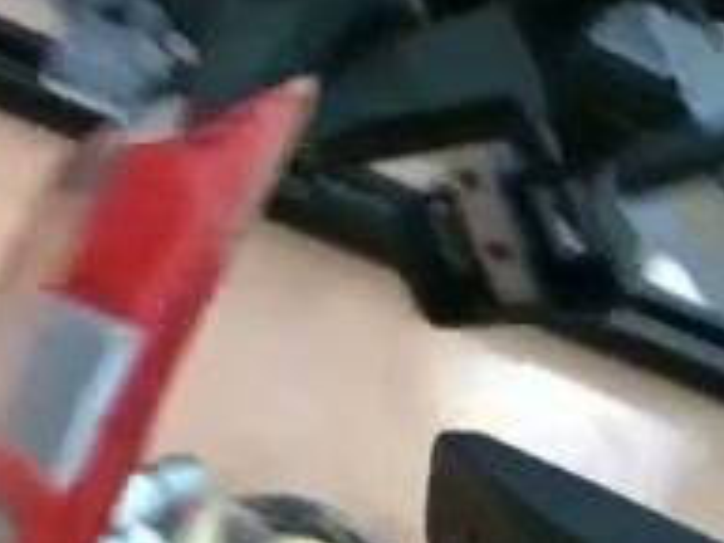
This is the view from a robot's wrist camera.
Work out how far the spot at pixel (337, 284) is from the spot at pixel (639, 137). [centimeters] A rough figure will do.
approx 29 cm

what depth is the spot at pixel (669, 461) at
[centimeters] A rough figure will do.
About 64 cm.

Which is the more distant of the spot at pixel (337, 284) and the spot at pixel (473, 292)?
I think the spot at pixel (337, 284).

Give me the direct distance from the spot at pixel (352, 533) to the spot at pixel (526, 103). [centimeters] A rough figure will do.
It's about 19 cm.

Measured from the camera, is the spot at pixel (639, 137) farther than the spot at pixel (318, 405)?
Yes

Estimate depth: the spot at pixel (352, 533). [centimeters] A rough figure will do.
42 cm or so.

